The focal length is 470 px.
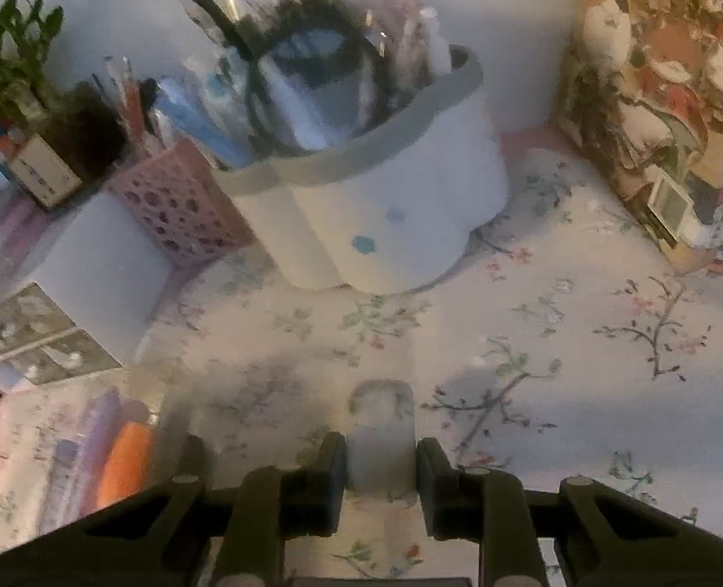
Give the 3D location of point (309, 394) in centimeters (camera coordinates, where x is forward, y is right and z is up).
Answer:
(22.0, -2.5, -4.8)

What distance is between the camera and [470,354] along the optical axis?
0.199m

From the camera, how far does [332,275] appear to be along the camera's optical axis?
0.824ft

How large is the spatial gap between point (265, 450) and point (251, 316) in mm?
96

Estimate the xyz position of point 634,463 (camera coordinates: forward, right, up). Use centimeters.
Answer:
(13.7, 9.5, -5.8)

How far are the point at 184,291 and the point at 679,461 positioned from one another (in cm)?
29.0

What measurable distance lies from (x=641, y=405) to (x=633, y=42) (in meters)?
0.176

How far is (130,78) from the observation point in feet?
0.816

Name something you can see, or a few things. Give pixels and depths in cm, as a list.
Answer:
- small white eraser (380, 435): 12.3 cm

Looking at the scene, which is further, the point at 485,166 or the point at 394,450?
the point at 485,166

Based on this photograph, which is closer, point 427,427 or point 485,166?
point 427,427

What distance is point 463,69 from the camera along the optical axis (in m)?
0.198

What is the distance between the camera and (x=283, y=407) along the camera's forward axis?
8.72 inches

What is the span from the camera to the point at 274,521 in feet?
0.229

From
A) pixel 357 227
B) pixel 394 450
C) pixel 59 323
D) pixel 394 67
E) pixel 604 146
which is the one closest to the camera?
pixel 394 450

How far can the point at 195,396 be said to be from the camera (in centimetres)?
25.1

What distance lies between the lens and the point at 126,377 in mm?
286

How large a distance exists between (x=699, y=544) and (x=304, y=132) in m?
0.194
